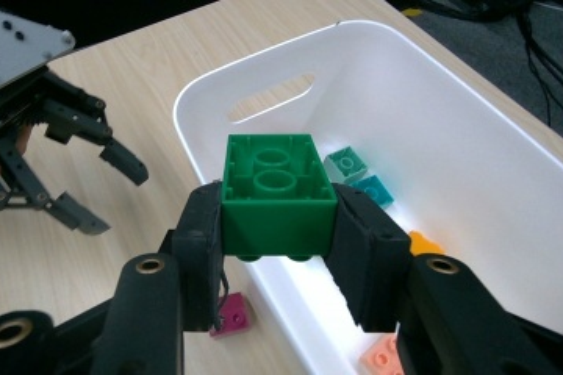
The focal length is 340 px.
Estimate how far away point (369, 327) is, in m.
0.077
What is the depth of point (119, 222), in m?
0.341
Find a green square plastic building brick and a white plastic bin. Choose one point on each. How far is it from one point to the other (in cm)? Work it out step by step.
Green square plastic building brick: at (274, 192), depth ~ 9.2 cm
White plastic bin: at (462, 117), depth ~ 23.3 cm
Offset in the image plane ~ 15.0 cm
Depth offset = 23.3 - 9.2 = 14.1 cm
Total distance = sqrt(offset in the image plane**2 + depth offset**2) = sqrt(15.0**2 + 14.1**2) = 20.6 cm
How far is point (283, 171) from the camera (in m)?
0.099
